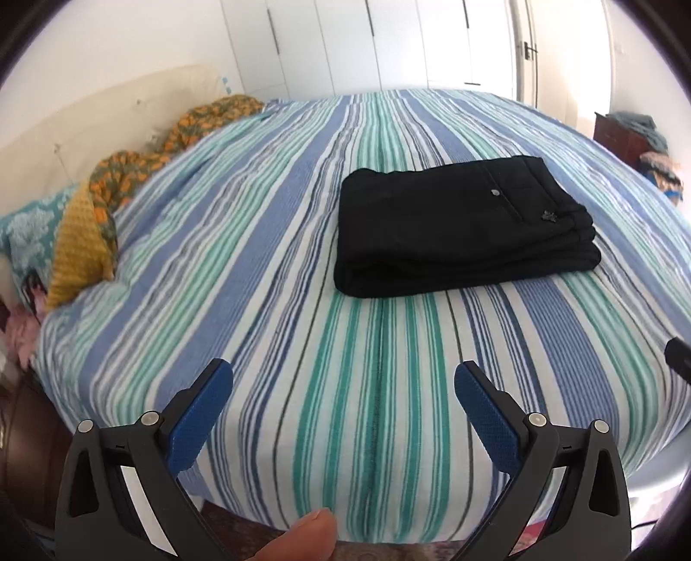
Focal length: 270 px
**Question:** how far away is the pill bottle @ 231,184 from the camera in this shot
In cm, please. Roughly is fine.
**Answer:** pill bottle not visible

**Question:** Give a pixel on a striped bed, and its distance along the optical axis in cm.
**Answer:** 259,268, 31 cm

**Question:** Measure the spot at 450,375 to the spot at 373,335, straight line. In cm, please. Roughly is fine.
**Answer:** 7 cm

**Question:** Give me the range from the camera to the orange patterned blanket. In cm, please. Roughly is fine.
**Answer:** 58 cm

